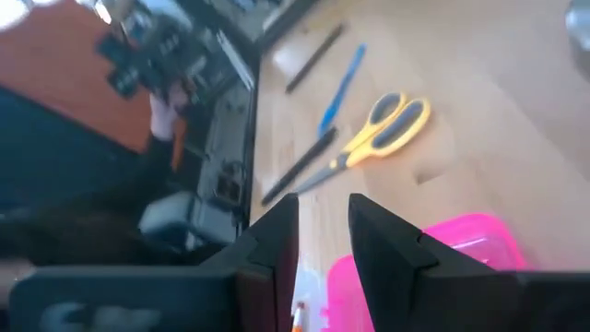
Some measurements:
Query: Estimate how far from the lens pixel (364,75) is. Use cm. A rough figure will do.
Result: 40
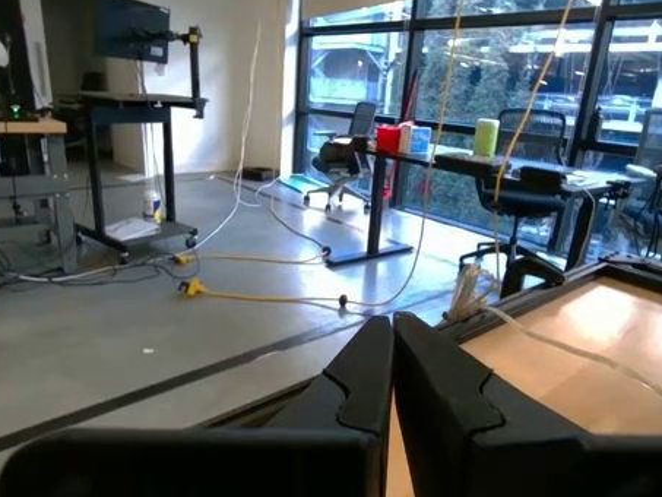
Query: Estimate how far from the lens pixel (659,78) is. Use cm. A rough figure will do.
Result: 272
